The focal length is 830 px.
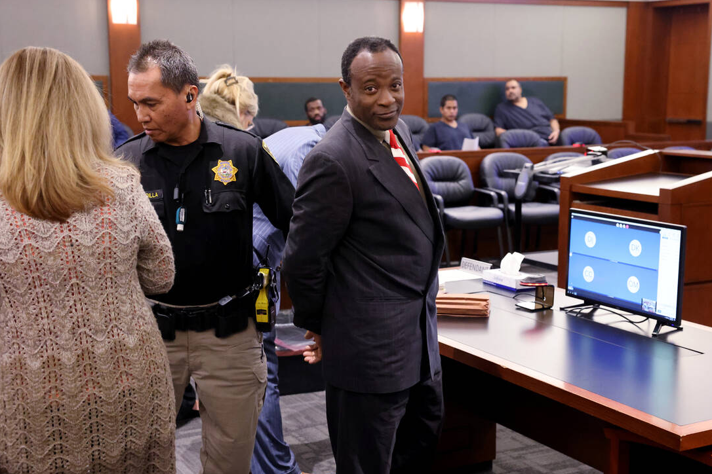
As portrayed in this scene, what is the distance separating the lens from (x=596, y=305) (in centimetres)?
270

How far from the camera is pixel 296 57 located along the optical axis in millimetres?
9644

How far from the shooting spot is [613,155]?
6.86m

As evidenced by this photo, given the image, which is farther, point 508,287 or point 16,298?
point 508,287

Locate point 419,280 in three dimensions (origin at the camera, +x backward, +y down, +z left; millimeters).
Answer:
(-2058, 109, -159)

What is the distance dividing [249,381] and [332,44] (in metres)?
8.13

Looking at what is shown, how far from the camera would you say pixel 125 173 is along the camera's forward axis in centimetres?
161

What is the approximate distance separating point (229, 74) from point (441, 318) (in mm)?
1095

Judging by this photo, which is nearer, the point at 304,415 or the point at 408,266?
the point at 408,266

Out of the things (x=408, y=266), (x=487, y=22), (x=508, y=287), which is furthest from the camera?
(x=487, y=22)

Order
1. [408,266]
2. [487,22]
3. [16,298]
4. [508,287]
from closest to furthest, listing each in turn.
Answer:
[16,298], [408,266], [508,287], [487,22]

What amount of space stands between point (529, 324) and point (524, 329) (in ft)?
0.19

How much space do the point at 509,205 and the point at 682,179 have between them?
3.55 meters

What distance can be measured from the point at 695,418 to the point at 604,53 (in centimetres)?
1062

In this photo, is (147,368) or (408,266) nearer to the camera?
(147,368)

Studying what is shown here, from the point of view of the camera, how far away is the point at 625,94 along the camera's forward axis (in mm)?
11924

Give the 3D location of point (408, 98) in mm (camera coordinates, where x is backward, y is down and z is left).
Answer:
(-10285, -1722, -656)

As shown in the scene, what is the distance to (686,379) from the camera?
2.03 metres

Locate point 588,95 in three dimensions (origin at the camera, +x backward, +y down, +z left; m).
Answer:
(-11.61, -1.98, -3.26)

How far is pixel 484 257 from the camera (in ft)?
23.1

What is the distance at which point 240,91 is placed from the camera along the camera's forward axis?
9.03 ft

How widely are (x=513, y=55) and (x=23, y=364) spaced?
10.2 metres

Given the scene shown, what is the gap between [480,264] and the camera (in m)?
3.27
